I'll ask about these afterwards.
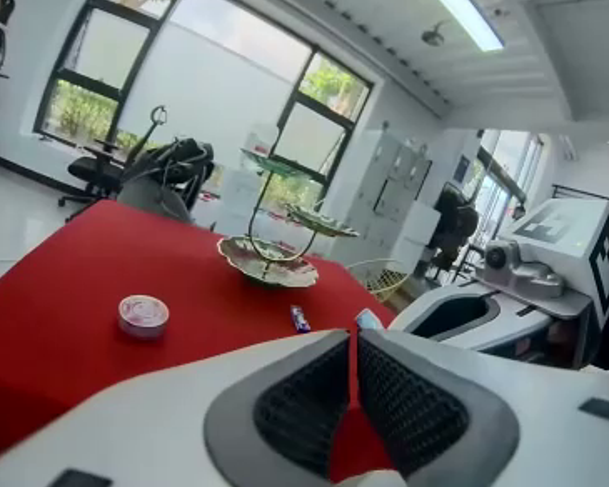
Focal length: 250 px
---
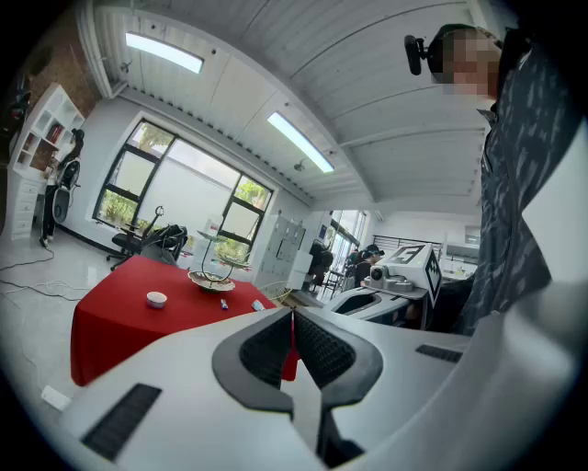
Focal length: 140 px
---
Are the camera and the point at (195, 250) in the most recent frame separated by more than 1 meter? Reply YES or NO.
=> YES.
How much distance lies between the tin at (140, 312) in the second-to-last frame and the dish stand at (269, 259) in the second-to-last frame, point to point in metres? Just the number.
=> 0.34
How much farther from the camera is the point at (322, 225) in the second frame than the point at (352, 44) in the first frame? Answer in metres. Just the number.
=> 2.32
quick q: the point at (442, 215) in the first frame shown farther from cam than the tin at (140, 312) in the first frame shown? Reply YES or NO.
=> YES.
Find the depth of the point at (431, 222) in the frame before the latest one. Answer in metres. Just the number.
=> 3.20
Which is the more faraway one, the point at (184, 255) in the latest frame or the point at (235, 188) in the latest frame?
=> point at (235, 188) in the latest frame
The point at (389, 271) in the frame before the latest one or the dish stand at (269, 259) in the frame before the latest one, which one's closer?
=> dish stand at (269, 259) in the frame before the latest one
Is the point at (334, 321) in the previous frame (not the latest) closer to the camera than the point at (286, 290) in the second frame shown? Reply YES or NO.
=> YES.
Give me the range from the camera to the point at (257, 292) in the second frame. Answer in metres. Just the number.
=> 0.89
